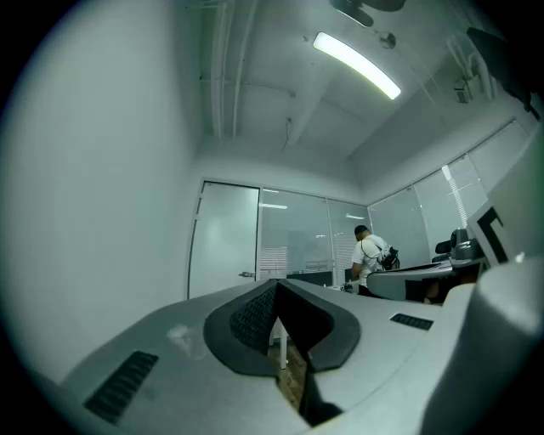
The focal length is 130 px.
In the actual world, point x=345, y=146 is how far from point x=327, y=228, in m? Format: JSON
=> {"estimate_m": 2.04}
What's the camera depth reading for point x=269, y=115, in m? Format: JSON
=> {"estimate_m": 1.93}
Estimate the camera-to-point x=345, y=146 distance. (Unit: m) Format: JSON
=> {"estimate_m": 2.58}
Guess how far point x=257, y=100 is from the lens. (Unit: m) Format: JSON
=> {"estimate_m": 1.66}
